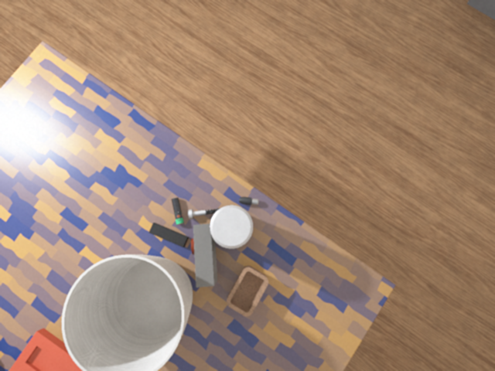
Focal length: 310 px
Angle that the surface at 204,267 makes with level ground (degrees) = 0
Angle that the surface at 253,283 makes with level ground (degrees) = 0
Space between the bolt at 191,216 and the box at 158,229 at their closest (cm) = 3.1
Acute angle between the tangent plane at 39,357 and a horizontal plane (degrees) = 0
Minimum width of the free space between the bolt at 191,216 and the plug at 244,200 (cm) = 3.1
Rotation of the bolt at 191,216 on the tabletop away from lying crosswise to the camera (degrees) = 7
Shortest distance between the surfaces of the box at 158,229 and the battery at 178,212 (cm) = 1.3
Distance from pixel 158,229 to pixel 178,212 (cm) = 4.6
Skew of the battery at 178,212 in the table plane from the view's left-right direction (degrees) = 76
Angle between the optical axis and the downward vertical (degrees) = 9
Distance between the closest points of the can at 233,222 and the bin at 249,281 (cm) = 4.1
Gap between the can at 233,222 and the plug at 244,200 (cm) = 1.4
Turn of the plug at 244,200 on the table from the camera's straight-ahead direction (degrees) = 83
